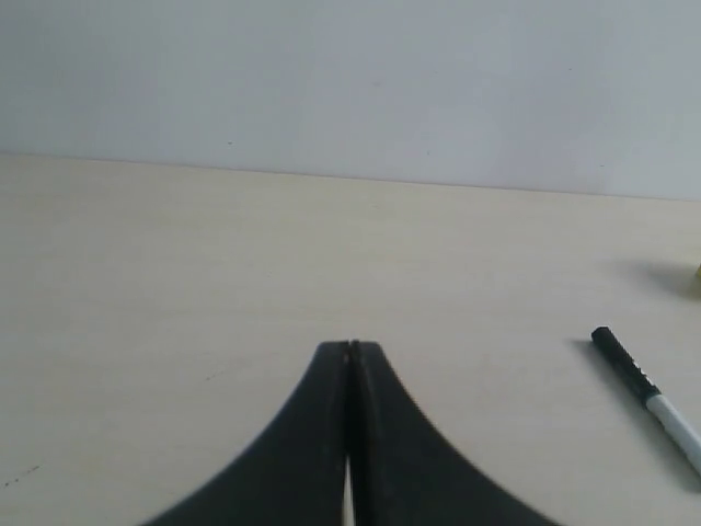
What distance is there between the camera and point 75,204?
55.6 centimetres

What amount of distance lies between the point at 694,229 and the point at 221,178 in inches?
23.56

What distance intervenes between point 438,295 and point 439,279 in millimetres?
26

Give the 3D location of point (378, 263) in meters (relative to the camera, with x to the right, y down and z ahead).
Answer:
(0.029, 0.024, 0.526)

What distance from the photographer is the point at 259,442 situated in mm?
78

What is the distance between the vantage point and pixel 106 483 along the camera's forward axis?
11.70 inches

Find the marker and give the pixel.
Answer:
[648,400]

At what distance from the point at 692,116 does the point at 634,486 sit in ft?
1.87

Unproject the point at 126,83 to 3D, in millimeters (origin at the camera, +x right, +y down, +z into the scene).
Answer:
(-251, -175, 614)

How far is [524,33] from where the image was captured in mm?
634

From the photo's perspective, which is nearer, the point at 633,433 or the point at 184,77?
the point at 633,433

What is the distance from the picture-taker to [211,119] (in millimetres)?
646

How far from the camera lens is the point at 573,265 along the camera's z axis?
22.34 inches

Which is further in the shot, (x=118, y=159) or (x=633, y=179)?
(x=633, y=179)

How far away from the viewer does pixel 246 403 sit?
355 millimetres

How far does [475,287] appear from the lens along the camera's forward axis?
508 millimetres

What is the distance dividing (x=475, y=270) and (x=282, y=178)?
273 millimetres

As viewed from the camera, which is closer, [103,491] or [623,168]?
[103,491]
